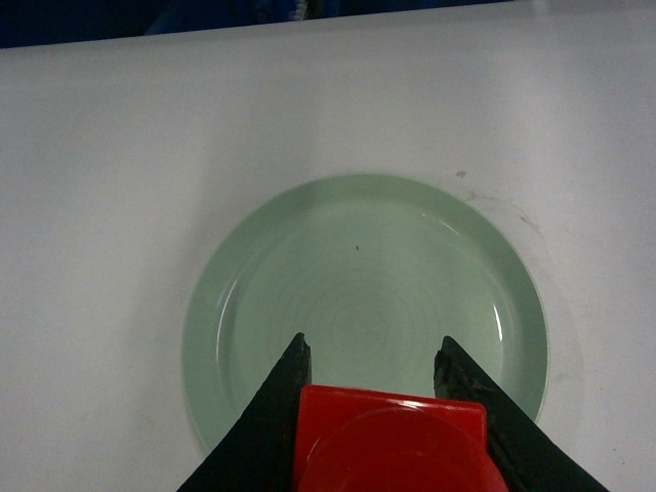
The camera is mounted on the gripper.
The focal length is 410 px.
what is distance of pixel <456, 129> to the camera
Use mm. Number only.
=> 285
Depth estimate for pixel <620, 322>, please. Use mm. Number only.
=> 213
Determine the distance from pixel <31, 239> to pixel <36, 311>. Use mm. Number only.
=> 60
Taking 200mm as the threshold, is pixel <319, 66> beyond it from the camera? True or false?
=> true
